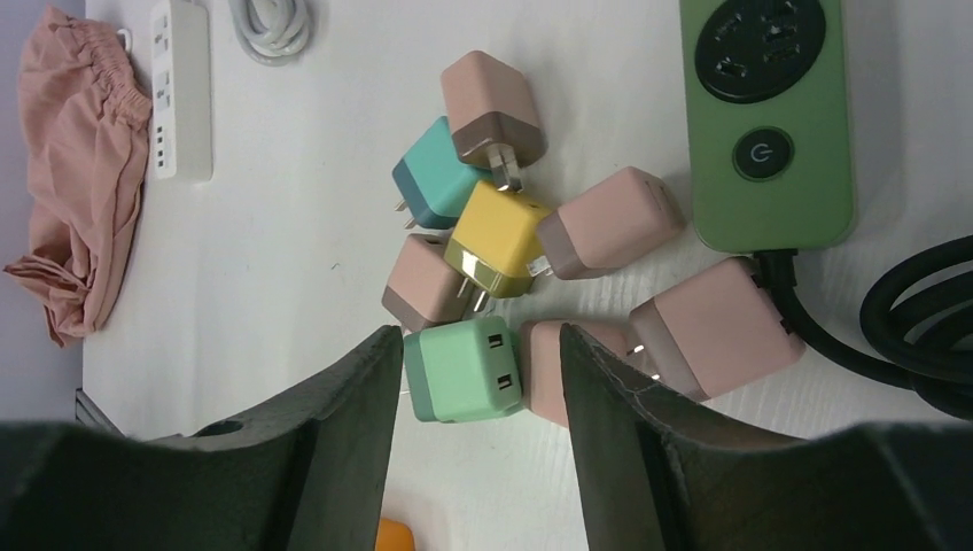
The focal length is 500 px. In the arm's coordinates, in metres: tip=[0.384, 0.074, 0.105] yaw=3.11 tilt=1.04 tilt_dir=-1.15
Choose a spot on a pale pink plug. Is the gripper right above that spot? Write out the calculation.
Pale pink plug: pixel (717, 341)
Going straight down, the gripper lands at: (603, 314)
Offset right in the picture ≈ 0.054 m
Offset up in the picture ≈ -0.005 m
Picture right, in the arm's axes = (cos(yaw), sin(yaw)) = (cos(3.11), sin(3.11)) = (-1.000, 0.032)
Picture up, in the arm's axes = (-sin(yaw), cos(yaw)) = (-0.032, -1.000)
Move = offset right * picture right + offset up * picture up = 0.054 * (-1.000, 0.032) + (-0.005) * (-0.032, -1.000) = (-0.054, 0.007) m
Target = tip + move = (0.384, 0.074) + (-0.054, 0.007) = (0.330, 0.081) m
Distance to move = sqrt((-0.054)^2 + 0.007^2) = 0.054 m
Lined up (within 0.02 m)? 0.054 >= 0.02, so no
